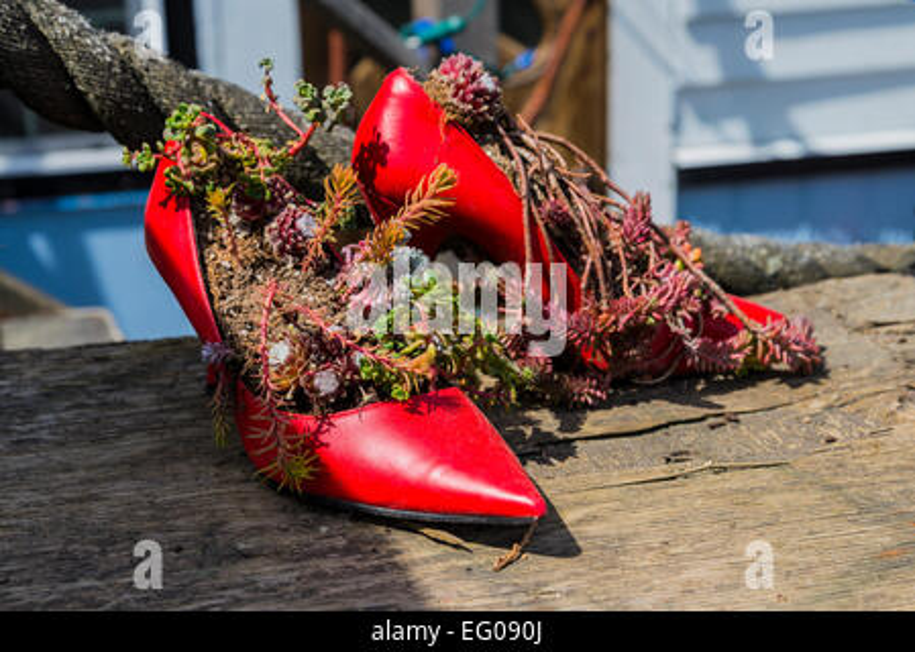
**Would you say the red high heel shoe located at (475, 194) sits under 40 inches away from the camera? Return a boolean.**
true

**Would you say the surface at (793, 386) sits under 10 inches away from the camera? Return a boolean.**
false

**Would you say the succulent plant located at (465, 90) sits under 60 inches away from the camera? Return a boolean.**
true

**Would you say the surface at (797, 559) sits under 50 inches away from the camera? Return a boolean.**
true

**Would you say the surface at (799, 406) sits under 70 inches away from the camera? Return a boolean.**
true

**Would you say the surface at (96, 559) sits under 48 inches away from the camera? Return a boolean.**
true

